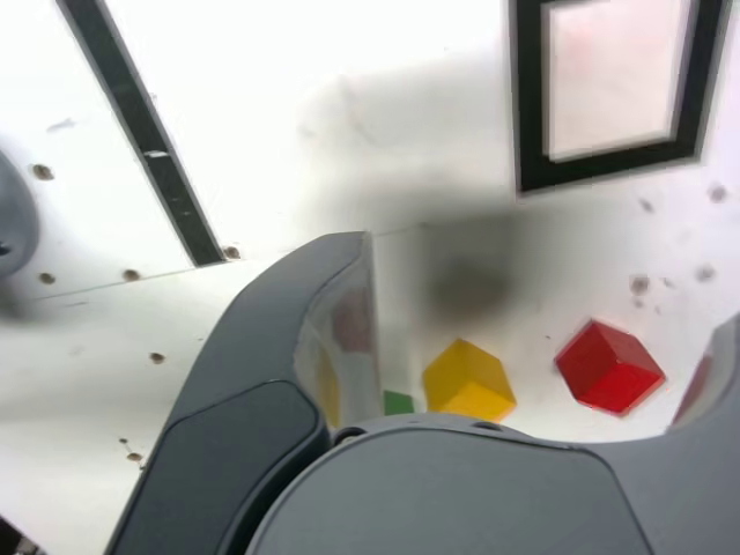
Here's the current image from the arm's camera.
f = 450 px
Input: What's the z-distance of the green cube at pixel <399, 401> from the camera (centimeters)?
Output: 32.3 cm.
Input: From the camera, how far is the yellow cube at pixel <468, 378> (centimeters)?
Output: 27.3 cm.
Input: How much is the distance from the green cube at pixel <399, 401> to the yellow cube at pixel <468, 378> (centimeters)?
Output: 6.9 cm.
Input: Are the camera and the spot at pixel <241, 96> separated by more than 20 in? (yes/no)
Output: No.
